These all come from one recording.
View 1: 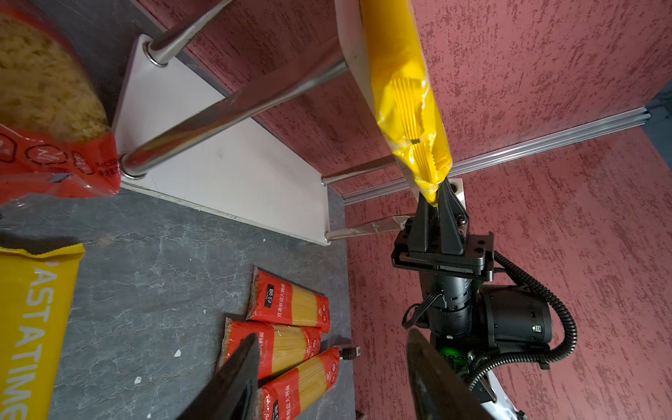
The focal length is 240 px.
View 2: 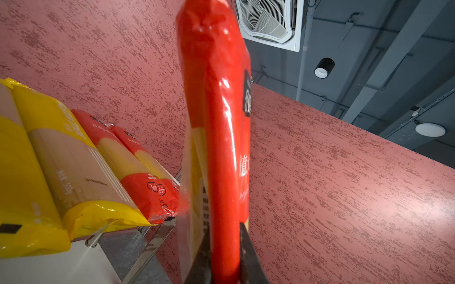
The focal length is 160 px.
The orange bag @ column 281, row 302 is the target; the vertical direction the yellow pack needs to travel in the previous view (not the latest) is down.
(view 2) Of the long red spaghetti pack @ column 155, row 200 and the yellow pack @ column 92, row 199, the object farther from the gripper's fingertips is the long red spaghetti pack.
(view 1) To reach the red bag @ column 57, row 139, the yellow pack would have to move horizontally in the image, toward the left.
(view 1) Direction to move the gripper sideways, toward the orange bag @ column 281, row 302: left.
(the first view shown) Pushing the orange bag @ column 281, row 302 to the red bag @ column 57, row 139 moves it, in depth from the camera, closer
